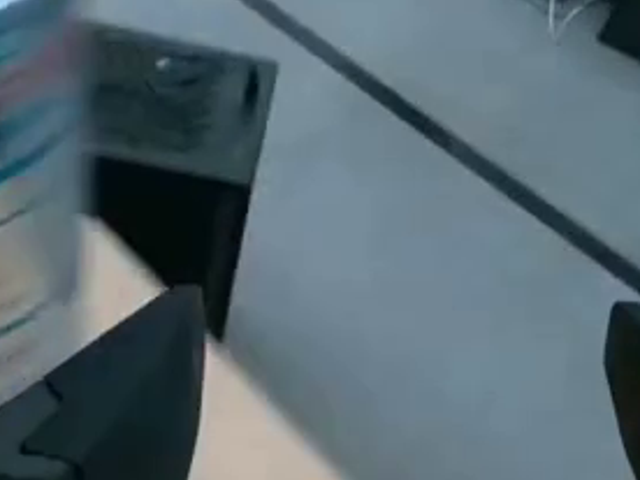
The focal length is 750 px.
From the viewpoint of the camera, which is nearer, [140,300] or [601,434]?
[140,300]

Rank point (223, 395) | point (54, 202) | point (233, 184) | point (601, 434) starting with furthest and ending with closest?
point (601, 434) → point (233, 184) → point (223, 395) → point (54, 202)

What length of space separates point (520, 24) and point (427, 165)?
84.3 cm

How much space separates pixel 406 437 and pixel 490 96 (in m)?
1.09

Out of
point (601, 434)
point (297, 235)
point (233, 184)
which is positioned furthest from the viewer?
point (297, 235)

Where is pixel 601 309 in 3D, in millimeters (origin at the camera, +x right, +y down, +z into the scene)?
(610, 150, 1594)

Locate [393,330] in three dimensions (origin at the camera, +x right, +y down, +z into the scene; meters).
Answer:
(0.143, 0.173, 1.449)

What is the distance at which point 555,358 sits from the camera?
148.3 centimetres

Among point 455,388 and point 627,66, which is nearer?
point 455,388

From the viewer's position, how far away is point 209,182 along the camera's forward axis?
2.784 feet

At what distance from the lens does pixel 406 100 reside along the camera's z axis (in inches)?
77.11

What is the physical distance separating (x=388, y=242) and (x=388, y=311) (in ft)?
0.61

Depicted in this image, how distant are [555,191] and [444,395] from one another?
70.4 centimetres

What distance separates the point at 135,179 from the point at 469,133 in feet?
4.05

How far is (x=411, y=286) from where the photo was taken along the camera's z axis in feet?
5.04

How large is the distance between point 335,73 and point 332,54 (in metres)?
0.08

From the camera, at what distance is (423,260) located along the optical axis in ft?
5.20

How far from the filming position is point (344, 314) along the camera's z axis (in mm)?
1452

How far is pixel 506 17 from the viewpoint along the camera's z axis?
7.719ft

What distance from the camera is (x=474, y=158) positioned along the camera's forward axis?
6.088 feet

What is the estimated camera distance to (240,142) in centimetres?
87.7

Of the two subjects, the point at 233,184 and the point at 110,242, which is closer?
the point at 110,242

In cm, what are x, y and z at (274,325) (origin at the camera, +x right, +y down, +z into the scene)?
(-8.2, 15.8, 140.3)
